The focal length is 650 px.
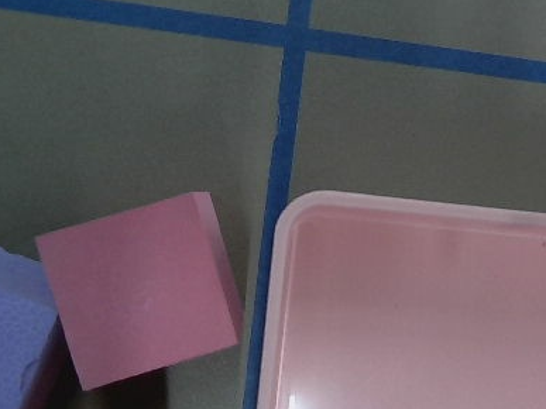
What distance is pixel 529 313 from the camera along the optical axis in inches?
11.99

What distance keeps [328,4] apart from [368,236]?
0.108 metres

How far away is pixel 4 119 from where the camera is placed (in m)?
0.299

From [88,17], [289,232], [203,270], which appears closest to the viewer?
[289,232]

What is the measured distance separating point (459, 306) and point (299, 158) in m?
0.104

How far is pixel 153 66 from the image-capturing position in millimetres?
299

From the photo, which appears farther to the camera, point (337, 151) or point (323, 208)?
point (337, 151)

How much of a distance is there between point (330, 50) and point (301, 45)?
0.045ft

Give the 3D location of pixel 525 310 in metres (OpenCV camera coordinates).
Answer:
(0.122, 0.051, 0.304)

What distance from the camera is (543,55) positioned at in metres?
0.303

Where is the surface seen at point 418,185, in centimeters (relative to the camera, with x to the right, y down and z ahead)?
(6.9, -0.9, 30.4)

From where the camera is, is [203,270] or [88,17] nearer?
[203,270]

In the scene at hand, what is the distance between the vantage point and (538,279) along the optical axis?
0.304 metres

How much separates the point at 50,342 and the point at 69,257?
0.111ft

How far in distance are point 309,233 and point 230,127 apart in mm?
60

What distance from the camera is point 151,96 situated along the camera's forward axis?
0.299m

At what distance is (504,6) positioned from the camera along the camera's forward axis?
30.2 cm

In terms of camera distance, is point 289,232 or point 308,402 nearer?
point 289,232

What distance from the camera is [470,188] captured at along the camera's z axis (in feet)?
0.998

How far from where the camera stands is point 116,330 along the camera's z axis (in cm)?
24.4

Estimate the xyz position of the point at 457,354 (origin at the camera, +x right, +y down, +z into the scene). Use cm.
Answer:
(8.9, 7.2, 30.4)

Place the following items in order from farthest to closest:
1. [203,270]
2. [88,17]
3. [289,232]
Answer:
[88,17] > [203,270] > [289,232]

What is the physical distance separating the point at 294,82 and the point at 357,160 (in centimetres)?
4.6
